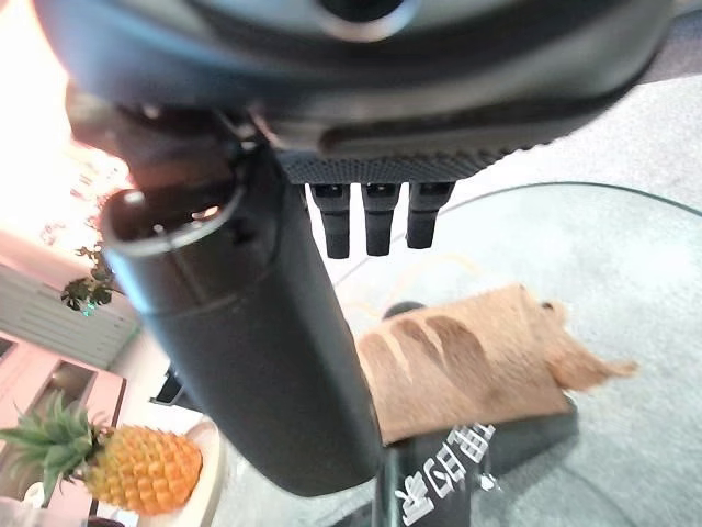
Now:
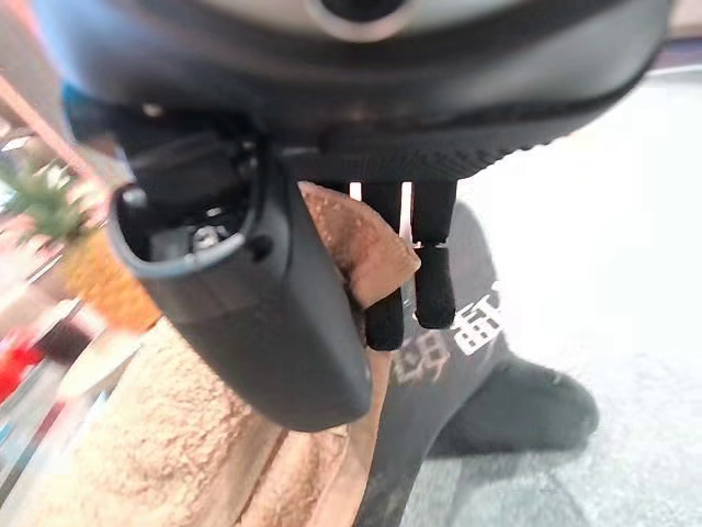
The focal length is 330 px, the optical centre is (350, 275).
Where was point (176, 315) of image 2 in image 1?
on the gripper
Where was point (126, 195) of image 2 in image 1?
on the gripper
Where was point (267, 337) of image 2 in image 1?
on the gripper
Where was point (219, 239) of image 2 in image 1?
moved
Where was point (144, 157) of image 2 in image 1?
on the gripper
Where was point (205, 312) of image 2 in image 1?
on the gripper
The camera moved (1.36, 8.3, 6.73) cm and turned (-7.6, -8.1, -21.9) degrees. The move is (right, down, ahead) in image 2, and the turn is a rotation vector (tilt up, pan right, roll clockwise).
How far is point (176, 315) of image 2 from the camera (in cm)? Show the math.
In image 1: it moves with the camera, so can't triangulate
Depth by eye ≈ 6.2 cm
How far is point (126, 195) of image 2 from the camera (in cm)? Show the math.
In image 1: it moves with the camera, so can't triangulate
Depth by eye ≈ 5.7 cm
